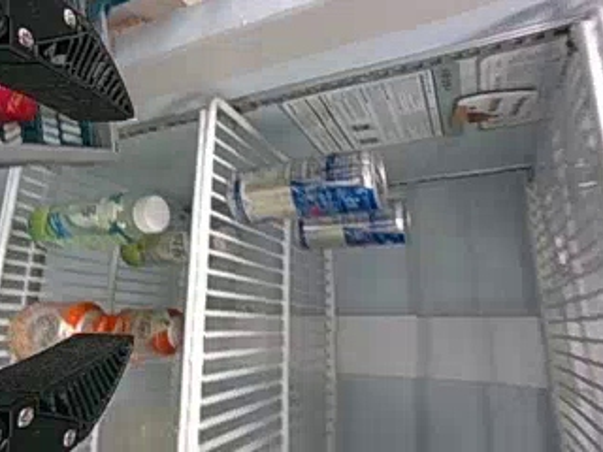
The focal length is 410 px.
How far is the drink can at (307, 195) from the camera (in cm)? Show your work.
Real size ≈ 4.9 cm
Edge pixels: (303, 159), (310, 217)
Apparent size = √((310 - 303)² + (217 - 159)²) = 58 px
Depth = focal length · real size / apparent size = 410 · 4.9 / 58 = 34.6 cm
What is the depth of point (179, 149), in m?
0.498
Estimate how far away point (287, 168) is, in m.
0.347
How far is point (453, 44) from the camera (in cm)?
31.3
